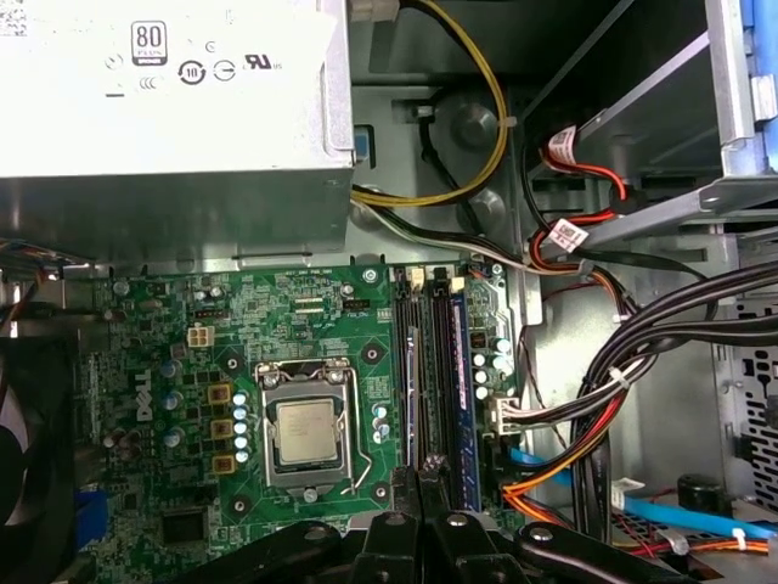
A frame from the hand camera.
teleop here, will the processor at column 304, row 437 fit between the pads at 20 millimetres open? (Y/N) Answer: N
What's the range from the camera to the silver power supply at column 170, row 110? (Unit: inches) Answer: 4.8 inches
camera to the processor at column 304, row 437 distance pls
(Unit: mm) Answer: 253 millimetres
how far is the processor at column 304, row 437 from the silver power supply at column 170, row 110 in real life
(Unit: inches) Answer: 7.0 inches
